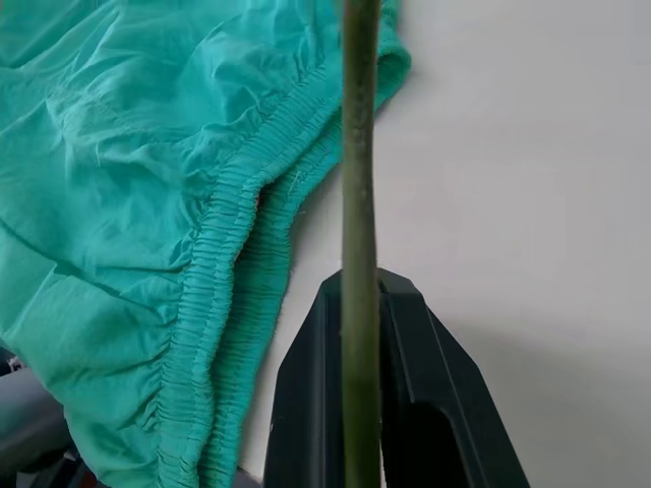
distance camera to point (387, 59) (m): 0.185
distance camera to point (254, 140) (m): 0.157
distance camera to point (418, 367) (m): 0.063
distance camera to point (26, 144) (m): 0.191
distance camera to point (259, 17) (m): 0.179
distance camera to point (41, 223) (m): 0.167
